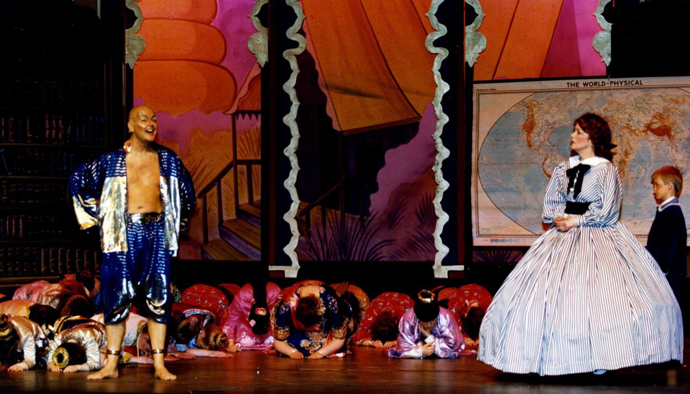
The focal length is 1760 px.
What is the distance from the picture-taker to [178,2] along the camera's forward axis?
50.0 ft

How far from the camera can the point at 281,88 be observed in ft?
48.8

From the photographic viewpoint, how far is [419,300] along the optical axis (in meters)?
11.3

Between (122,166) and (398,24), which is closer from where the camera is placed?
(122,166)

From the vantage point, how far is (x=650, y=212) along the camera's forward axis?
44.7 feet

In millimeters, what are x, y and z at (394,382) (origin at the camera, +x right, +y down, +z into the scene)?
(246, 928, 8832)

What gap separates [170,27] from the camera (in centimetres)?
1523

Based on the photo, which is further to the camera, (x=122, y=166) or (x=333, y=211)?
(x=333, y=211)

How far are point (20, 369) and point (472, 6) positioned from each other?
574 cm

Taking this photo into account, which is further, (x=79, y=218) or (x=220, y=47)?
(x=220, y=47)

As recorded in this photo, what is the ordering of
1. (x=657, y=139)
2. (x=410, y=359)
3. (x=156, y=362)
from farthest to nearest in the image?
(x=657, y=139) → (x=410, y=359) → (x=156, y=362)

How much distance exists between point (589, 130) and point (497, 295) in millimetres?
962

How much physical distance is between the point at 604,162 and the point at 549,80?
510cm

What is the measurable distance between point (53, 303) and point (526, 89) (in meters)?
4.17

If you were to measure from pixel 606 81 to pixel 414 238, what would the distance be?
2030 millimetres

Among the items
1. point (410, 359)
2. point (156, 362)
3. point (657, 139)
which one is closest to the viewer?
point (156, 362)

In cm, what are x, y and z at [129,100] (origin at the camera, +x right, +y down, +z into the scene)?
(-187, -84, 1530)

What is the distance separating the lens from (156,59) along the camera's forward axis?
50.1ft

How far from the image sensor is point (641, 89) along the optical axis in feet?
44.8

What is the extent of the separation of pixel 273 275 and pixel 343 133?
4.41 ft

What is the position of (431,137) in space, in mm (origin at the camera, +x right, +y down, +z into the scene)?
(701, -480, 14383)

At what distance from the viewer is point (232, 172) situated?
15.0 meters

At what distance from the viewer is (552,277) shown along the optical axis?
8538 millimetres
